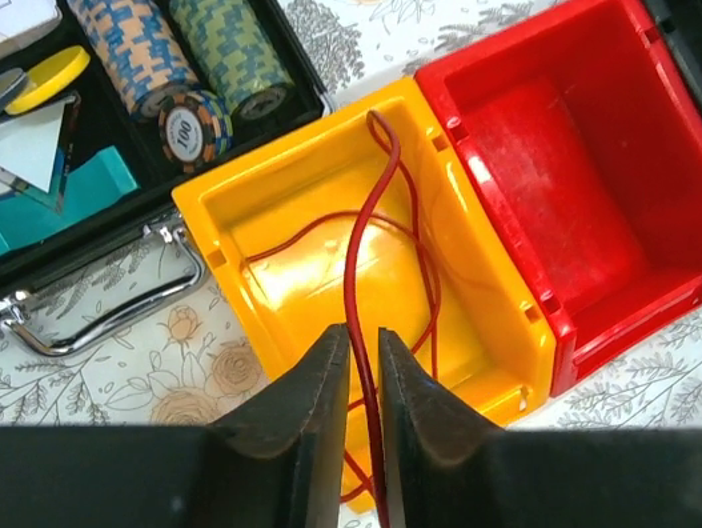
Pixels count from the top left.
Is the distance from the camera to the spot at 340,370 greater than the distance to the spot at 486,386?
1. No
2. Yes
1
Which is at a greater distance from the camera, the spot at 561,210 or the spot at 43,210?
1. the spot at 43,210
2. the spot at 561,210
2
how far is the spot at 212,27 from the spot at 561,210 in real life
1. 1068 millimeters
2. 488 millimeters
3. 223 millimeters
3
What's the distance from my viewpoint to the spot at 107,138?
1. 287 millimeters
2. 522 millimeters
1
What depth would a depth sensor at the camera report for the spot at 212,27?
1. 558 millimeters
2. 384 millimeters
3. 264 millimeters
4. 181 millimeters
3
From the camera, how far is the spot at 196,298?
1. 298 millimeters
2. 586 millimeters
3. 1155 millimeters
1
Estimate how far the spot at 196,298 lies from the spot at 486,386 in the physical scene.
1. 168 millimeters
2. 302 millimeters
1
